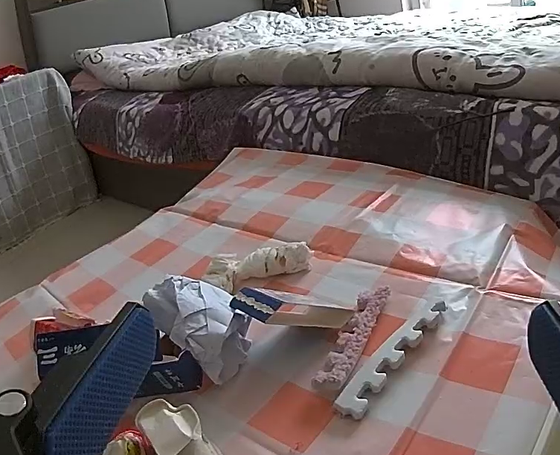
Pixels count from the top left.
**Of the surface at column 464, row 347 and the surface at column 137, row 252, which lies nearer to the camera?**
The surface at column 464, row 347

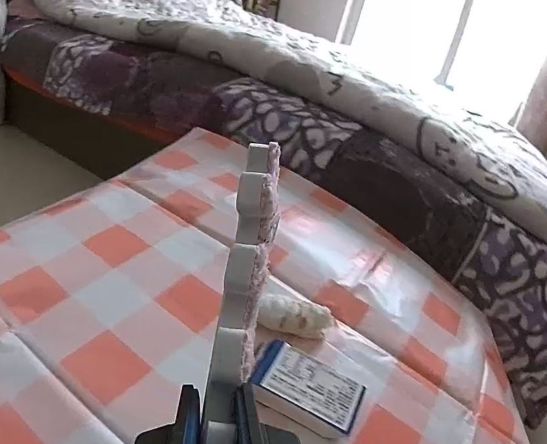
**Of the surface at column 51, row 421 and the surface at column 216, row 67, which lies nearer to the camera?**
The surface at column 51, row 421

